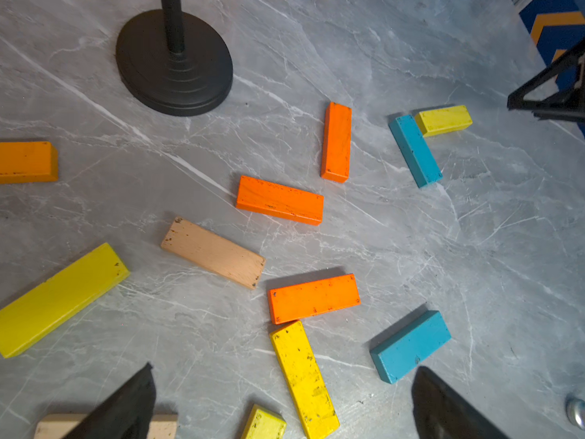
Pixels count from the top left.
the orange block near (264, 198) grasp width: 3.1 centimeters
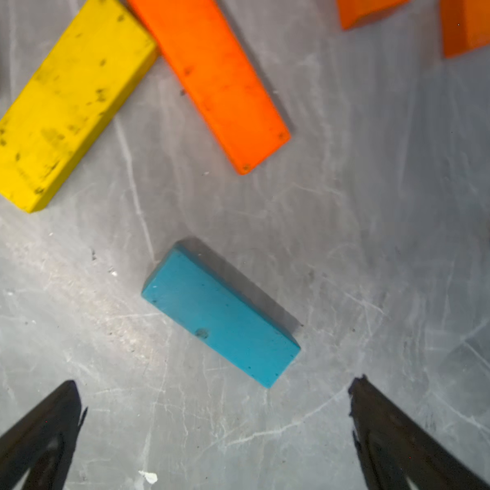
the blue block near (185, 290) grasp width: 3.0 centimeters
